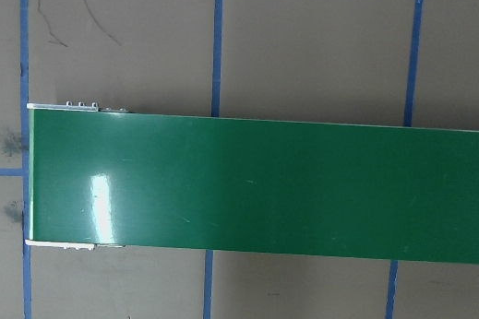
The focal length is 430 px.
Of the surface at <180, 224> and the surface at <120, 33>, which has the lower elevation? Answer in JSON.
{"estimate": "surface at <120, 33>"}

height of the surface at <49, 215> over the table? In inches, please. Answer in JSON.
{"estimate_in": 2.7}

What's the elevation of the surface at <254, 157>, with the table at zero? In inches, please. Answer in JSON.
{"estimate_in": 2.7}

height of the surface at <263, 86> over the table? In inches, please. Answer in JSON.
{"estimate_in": 0.0}

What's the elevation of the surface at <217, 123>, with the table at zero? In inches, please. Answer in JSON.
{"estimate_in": 2.7}

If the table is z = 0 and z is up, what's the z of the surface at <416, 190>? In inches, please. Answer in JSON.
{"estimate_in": 2.7}

